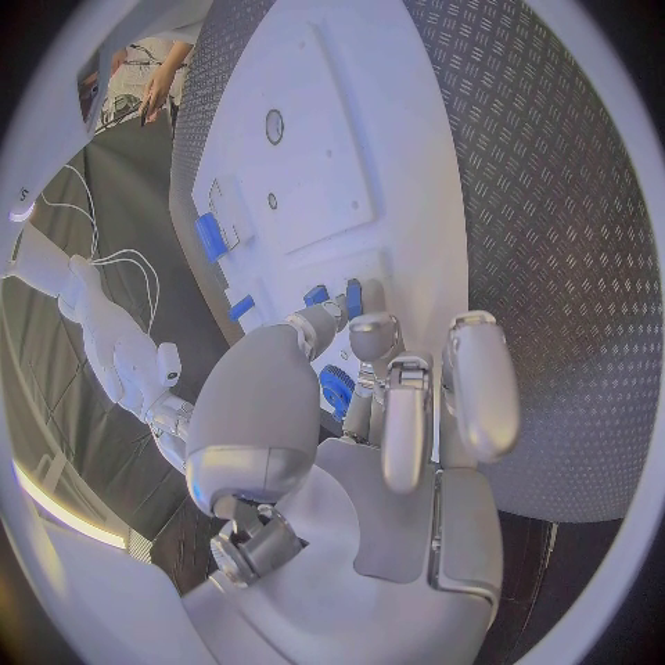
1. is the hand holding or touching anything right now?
The fingertips are right by some small blue parts, but I can't tell for sure if one is gripped.
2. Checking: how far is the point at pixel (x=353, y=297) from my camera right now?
about 0.127m
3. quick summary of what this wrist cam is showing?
A grey and silver robot hand is reaching over a white surface with several blue parts on it, with a white robot arm off to the left and a person's arm in the background.
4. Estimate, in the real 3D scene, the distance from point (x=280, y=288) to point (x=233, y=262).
about 0.122m
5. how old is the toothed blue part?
Can't tell its age from a photo.
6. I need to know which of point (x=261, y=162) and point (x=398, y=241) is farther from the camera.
point (x=261, y=162)
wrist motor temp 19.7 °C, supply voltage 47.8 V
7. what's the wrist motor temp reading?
19.7 °C
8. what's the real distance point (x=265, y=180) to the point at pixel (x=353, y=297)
about 0.112m
